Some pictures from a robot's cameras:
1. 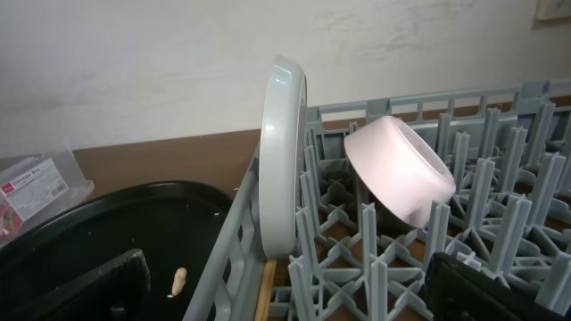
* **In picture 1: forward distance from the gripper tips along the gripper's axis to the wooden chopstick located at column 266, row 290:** 110 mm
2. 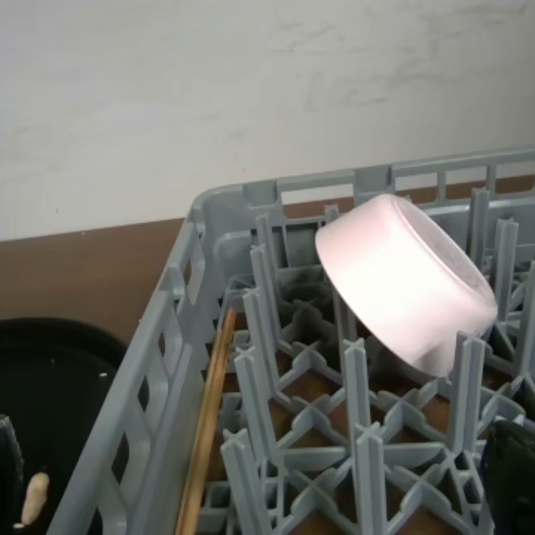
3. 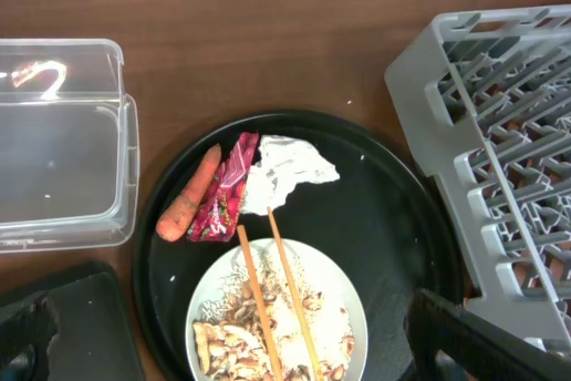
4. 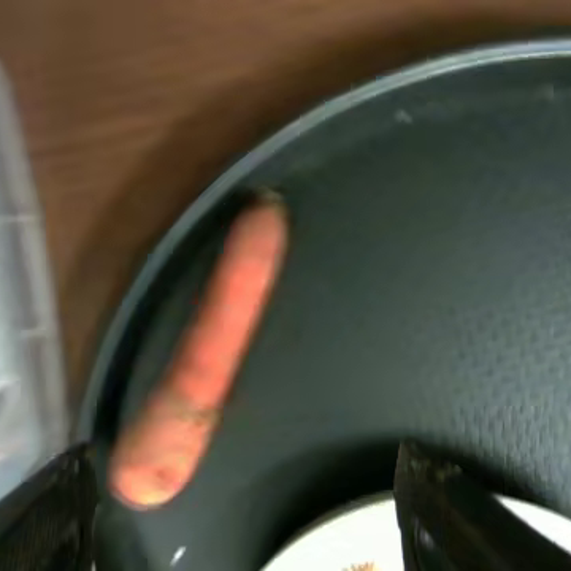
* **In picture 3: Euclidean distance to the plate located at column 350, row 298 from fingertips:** 329 mm
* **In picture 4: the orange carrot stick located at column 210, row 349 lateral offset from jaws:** Left 14 mm
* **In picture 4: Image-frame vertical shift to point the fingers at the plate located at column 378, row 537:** Down
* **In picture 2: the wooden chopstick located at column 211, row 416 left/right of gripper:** Left
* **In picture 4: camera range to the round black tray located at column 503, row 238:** 199 mm
